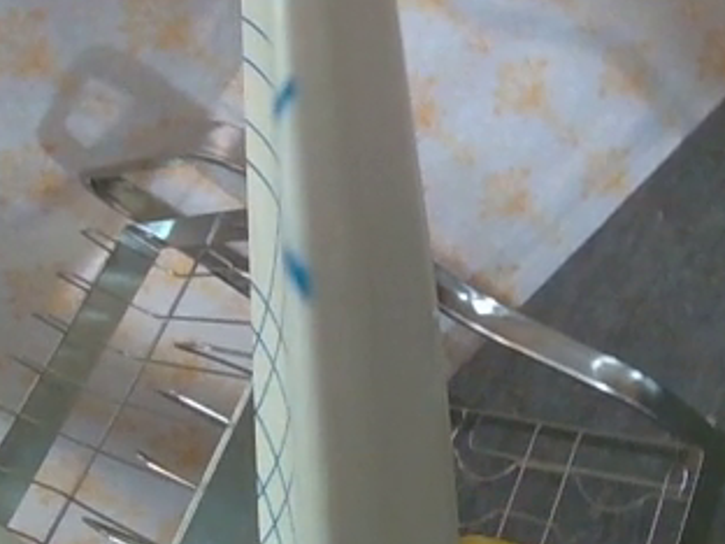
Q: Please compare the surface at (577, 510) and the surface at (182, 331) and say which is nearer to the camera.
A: the surface at (577, 510)
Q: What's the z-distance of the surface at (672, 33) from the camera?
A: 728 millimetres
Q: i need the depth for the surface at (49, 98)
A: 624 millimetres
